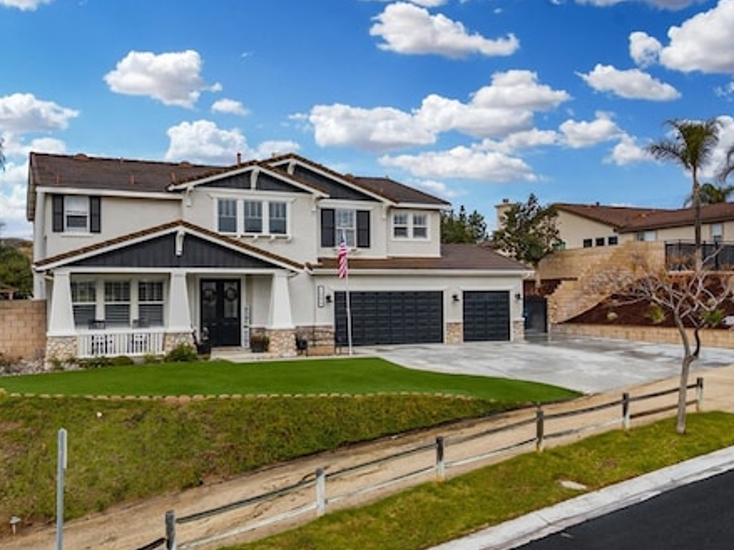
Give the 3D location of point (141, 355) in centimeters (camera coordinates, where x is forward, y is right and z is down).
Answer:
(2226, -749, 266)

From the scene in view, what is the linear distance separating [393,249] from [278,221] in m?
5.80

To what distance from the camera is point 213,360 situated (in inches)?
886

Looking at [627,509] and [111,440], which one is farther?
[111,440]

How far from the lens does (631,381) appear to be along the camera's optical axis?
19.1 meters

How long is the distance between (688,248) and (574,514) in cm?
2909

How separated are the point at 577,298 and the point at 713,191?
31.5 meters

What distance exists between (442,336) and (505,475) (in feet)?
57.5

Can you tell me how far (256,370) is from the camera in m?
20.1

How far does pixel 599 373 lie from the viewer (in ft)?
67.4

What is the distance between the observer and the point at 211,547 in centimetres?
957

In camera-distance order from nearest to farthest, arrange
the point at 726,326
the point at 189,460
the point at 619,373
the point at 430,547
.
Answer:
the point at 430,547
the point at 189,460
the point at 619,373
the point at 726,326

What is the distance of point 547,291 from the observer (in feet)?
121

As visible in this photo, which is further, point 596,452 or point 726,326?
point 726,326

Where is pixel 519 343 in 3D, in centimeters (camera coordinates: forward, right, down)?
(2867, 644, 291)

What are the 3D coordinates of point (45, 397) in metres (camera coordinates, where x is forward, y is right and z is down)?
(16.12, -7.74, 2.94)

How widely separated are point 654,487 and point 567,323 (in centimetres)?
2321

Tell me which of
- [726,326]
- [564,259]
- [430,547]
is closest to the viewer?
[430,547]

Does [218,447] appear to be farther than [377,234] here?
No

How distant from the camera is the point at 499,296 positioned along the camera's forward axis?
29.7m

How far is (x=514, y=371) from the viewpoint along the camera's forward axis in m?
20.8

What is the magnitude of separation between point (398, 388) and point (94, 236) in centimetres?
1334

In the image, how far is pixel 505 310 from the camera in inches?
1174
